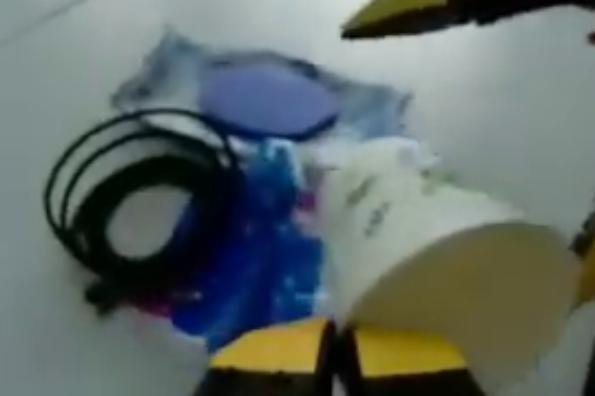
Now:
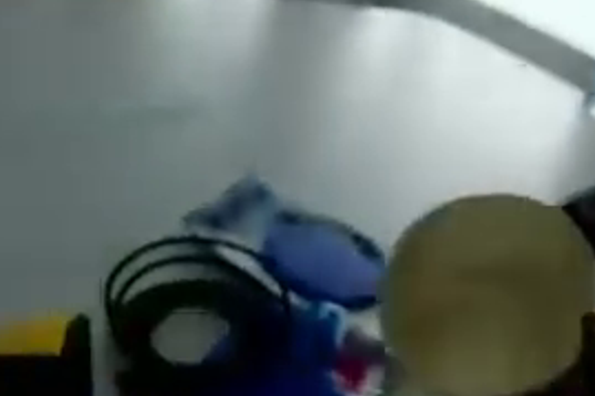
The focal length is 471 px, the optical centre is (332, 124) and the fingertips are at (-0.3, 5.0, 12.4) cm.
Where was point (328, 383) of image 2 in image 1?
[297, 228]
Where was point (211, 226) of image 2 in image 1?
[139, 97]
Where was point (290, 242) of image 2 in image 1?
[225, 87]
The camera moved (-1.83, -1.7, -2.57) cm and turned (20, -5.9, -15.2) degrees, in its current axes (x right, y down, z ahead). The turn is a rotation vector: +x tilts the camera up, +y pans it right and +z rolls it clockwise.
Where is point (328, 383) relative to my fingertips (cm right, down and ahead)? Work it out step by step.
In image 1: (297, 228)
Lens distortion: noticeable, but triangulation still works here
With the camera's turn undone = (297, 228) rotated by (-20, 5.9, 15.2) degrees = (290, 411)
Parallax in x = 290 - 328 = -38 px
Pixels from centre = 290 - 332 = -42 px
Depth = (focal length * move right - pixels from centre * move ahead) / parallax = (471 * (-1.83) - (-42) * (-2.57)) / (-38) = (-861.93 - 107.94) / (-38) = -969.87 / (-38) = 25.5 cm
Right of the camera ≈ -0.3 cm
Down from the camera ≈ 15.8 cm
Offset = (right, down, depth) - fingertips = (-0.3, 15.8, 25.5) - (-0.3, 5.0, 12.4) = (0.0, 10.8, 13.1) cm
Between the fingers? no
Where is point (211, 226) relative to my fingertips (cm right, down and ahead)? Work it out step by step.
In image 1: (139, 97)
Lens distortion: too large to triangulate
Depth by eye ≈ 36.3 cm
Right of the camera ≈ -9.8 cm
Down from the camera ≈ 8.2 cm
Offset = (right, down, depth) - fingertips = (-9.8, 8.2, 36.3) - (-0.3, 5.0, 12.4) = (-9.5, 3.2, 23.9) cm
Between the fingers? no
